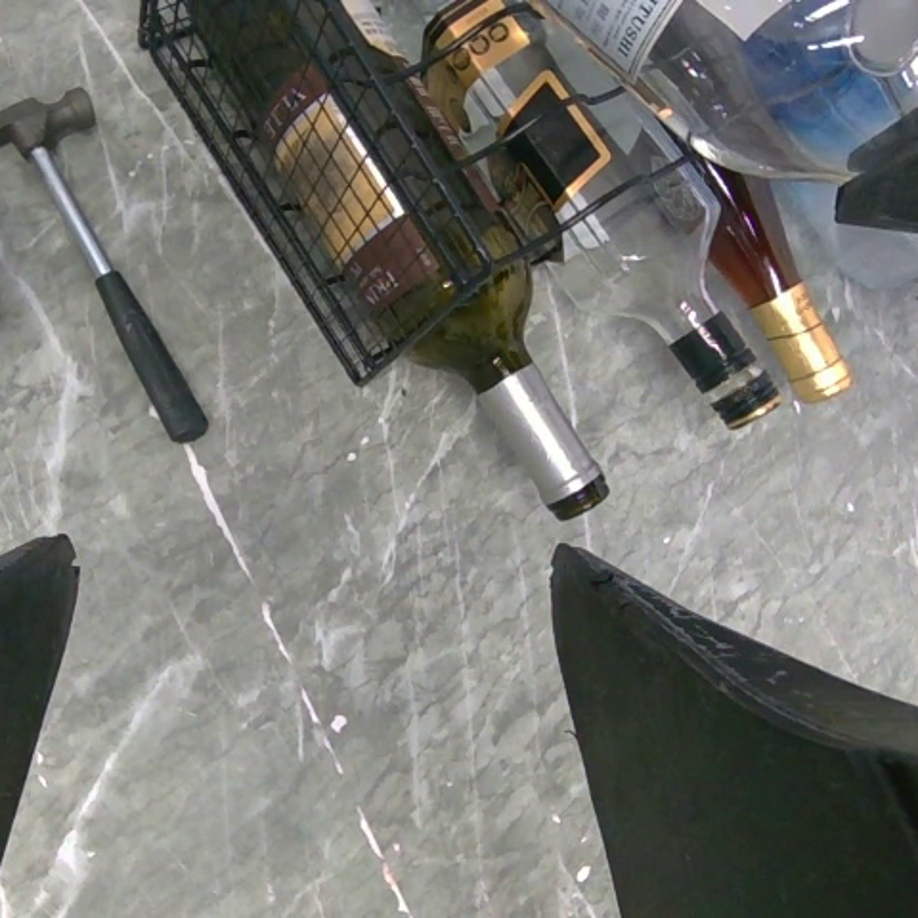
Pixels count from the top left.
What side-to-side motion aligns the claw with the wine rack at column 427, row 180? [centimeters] 3.8 centimeters to the right or so.
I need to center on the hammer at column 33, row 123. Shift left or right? The answer is left.
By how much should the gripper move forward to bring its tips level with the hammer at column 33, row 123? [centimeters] I'd say 26.1 centimeters.
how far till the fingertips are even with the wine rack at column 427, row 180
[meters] Still 0.224 meters.
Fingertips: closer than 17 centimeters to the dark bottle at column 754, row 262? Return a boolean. False
